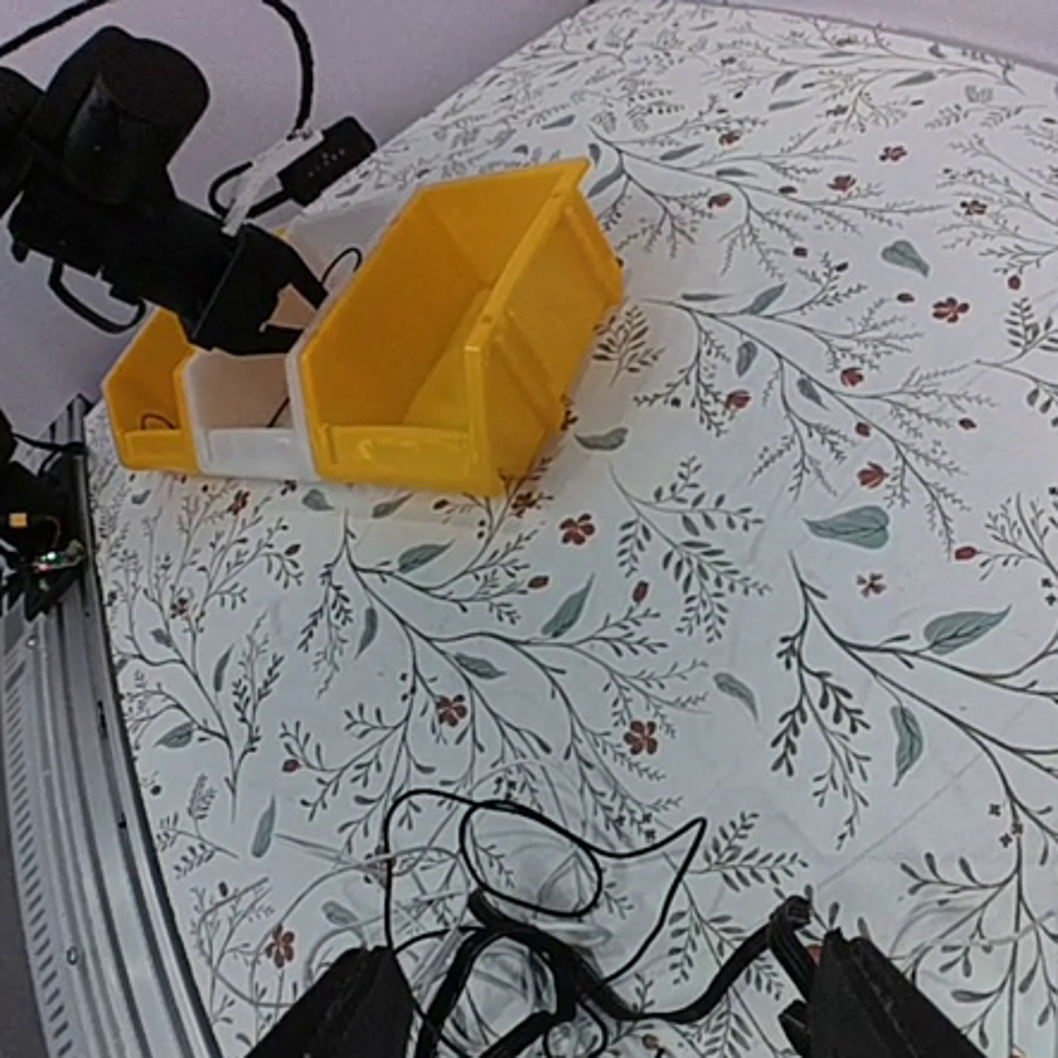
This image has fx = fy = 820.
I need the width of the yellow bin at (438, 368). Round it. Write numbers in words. Eighteen centimetres
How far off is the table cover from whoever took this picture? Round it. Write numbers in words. Twenty-nine centimetres
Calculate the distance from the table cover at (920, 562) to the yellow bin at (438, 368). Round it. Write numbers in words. Thirty centimetres
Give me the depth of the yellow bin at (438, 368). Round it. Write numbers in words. Forty-six centimetres
